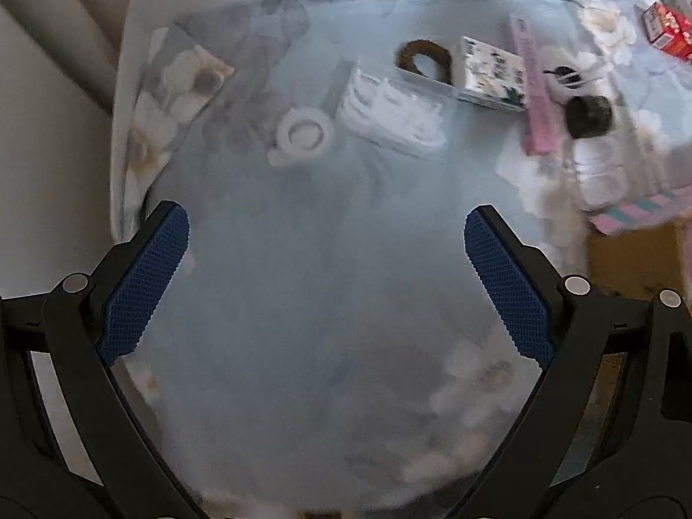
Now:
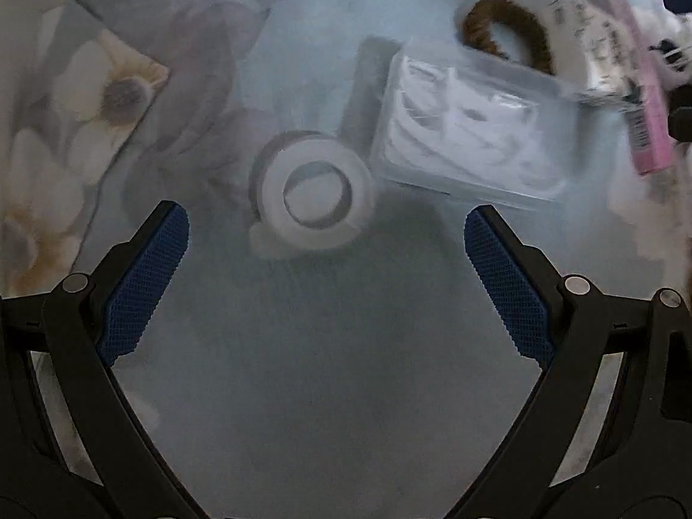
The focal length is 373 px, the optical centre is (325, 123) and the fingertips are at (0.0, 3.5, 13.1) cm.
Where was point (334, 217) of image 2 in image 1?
[313, 146]
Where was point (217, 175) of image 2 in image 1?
[255, 123]
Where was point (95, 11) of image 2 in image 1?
[191, 33]
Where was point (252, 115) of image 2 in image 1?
[276, 95]
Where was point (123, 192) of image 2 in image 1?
[203, 128]
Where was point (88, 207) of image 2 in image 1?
[181, 134]
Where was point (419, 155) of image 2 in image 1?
[359, 119]
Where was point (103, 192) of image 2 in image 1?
[191, 127]
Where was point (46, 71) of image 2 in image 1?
[157, 62]
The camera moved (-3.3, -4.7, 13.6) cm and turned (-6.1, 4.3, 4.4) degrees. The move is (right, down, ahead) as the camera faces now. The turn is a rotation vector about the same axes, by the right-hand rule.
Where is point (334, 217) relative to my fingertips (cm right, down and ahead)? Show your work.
Match in image 1: (313, 146)
Lens distortion: small
With the camera's turn undone = (313, 146) rotated by (6.1, -4.3, -4.4) degrees = (285, 108)
Shift in y = 108 - 217 = -109 px
Pixels from centre = 108 - 123 = -15 px
Depth = (focal length × move down - pixels from centre × move ahead) / shift = (373 × (-4.7) - (-15) × 13.6) / (-109) = (-1753.1 - (-204)) / (-109) = -1549.1 / (-109) = 14.2 cm
Right of the camera = (x - centre x) × depth / focal length = (334 - 325) × 14.2 / 373 = 0.3 cm
Down from the camera = (y - centre y) × depth / focal length = (217 - 123) × 14.2 / 373 = 3.6 cm
Offset = (right, down, depth) - fingertips = (0.3, 3.6, 14.2) - (0.0, 3.5, 13.1) = (0.3, 0.1, 1.1) cm
Between the fingers? maybe
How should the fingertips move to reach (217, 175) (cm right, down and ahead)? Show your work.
Match in image 1: (255, 123)
Lens distortion: small
With the camera's turn undone = (255, 123) rotated by (6.1, -4.3, -4.4) degrees = (224, 89)
Shift in y = 89 - 175 = -86 px
Pixels from centre = 89 - 123 = -34 px
Depth = (focal length × move down - pixels from centre × move ahead) / shift = (373 × (-4.7) - (-34) × 13.6) / (-86) = (-1753.1 - (-462.4)) / (-86) = -1290.7 / (-86) = 15.0 cm
Right of the camera ≈ -4.5 cm
Down from the camera ≈ 2.2 cm
Offset = (right, down, depth) - fingertips = (-4.5, 2.2, 15.0) - (0.0, 3.5, 13.1) = (-4.5, -1.3, 1.9) cm
Between the fingers? no
